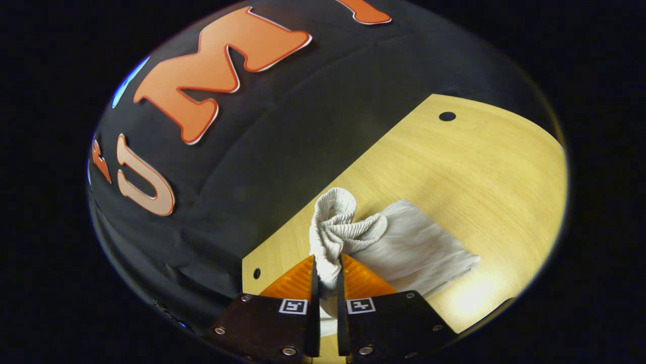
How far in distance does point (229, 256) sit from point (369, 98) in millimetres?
872

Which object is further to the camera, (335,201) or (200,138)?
(200,138)

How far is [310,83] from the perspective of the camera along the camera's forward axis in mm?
339

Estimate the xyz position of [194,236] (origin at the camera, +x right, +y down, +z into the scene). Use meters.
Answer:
(-0.530, 0.234, 0.462)

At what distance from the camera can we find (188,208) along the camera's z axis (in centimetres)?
41.5

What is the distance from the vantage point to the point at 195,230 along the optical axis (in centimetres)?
45.8

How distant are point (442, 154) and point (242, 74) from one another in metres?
0.540

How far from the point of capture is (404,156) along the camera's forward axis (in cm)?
38.9

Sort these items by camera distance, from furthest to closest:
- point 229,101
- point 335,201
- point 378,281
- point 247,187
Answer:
point 247,187 → point 229,101 → point 335,201 → point 378,281

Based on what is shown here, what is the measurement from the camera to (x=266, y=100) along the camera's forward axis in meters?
0.339

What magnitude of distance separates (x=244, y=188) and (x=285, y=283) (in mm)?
447

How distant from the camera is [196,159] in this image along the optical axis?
362mm

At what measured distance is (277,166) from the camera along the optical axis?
459 millimetres

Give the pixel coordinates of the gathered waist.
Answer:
[343,225]

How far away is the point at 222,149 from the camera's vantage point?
37.9 cm

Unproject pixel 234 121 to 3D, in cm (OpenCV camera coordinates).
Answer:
(-23.8, -19.3, 34.6)

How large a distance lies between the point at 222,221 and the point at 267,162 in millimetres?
317

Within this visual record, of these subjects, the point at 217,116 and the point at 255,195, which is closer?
the point at 217,116
